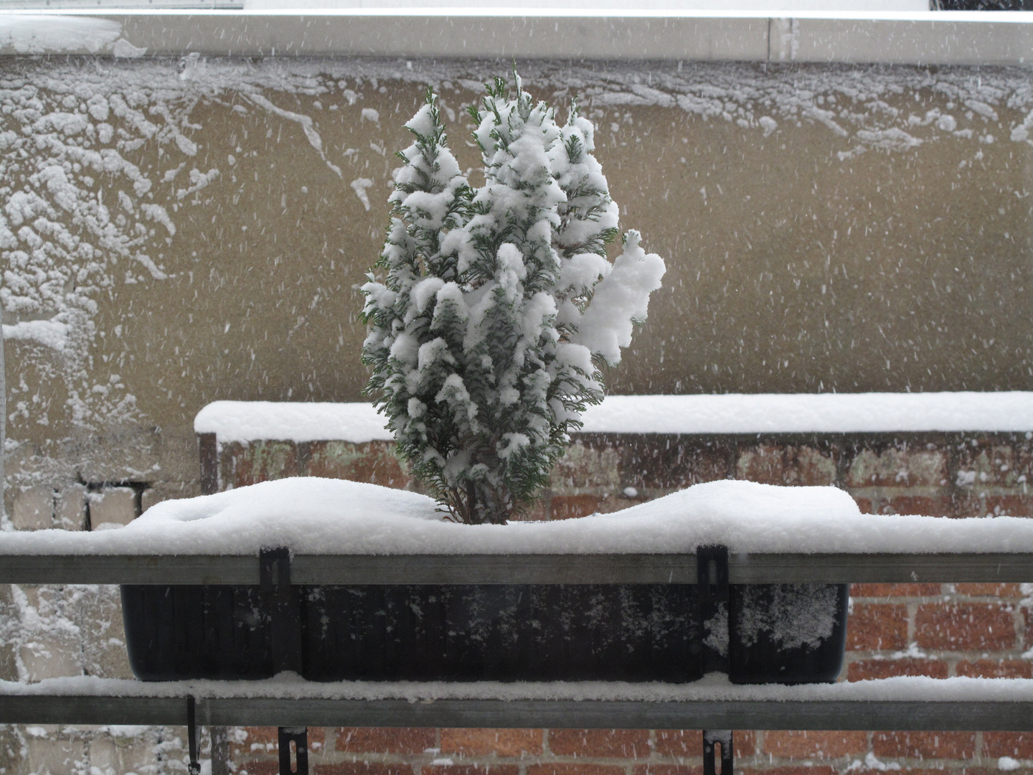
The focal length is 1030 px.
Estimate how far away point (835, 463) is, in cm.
166.4
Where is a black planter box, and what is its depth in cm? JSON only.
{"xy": [488, 631], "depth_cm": 112.9}
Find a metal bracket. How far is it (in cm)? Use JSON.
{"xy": [281, 608], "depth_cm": 112.1}
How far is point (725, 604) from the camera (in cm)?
112.3
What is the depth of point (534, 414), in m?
1.185
